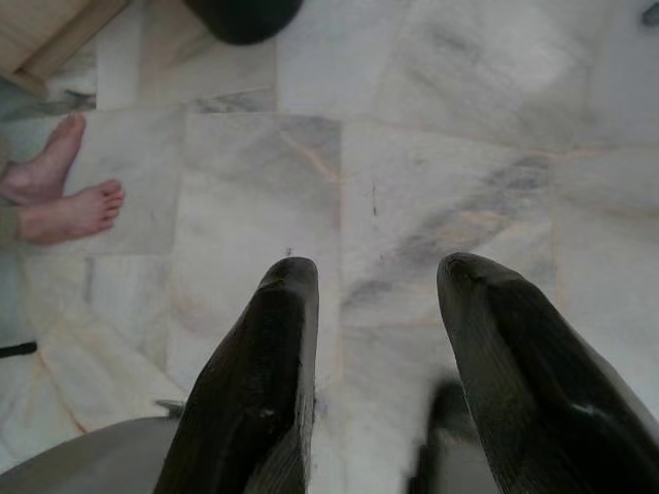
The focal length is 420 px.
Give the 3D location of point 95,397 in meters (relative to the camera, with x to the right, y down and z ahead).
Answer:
(-0.453, 0.309, 0.805)

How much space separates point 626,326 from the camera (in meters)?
0.60

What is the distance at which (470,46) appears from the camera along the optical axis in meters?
0.71

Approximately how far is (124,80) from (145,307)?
18.73 inches

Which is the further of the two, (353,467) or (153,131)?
(153,131)

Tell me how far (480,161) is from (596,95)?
7.92 inches

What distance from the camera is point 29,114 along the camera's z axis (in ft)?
3.04

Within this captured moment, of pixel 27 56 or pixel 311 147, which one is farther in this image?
pixel 27 56

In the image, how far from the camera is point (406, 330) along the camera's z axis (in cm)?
66.3

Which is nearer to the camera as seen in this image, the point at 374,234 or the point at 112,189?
the point at 374,234

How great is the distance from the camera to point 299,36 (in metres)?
0.81

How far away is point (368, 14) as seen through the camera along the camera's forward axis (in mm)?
770

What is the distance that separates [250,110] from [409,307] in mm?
474

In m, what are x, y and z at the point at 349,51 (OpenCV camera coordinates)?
(0.038, -0.345, 0.768)

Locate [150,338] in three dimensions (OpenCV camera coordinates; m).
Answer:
(-0.337, 0.188, 0.787)

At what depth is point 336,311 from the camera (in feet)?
2.27

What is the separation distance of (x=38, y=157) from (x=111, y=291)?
323mm

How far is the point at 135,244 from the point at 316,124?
1.410 feet

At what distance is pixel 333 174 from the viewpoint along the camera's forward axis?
2.404 ft

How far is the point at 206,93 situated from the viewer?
0.83m

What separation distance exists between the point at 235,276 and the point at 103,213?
330 mm
